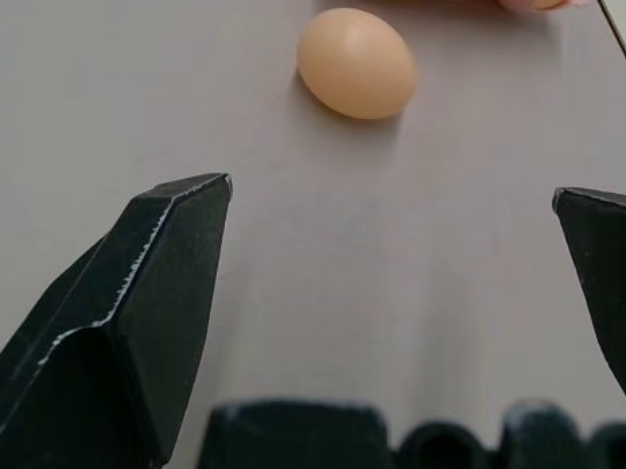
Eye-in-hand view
Operator: depth from camera for the loose egg near (357, 62)
Measure in cm.
Robot: 19.0 centimetres
Operator: the loose egg near (357, 62), width
Measure in cm.
Robot: 4.7 centimetres
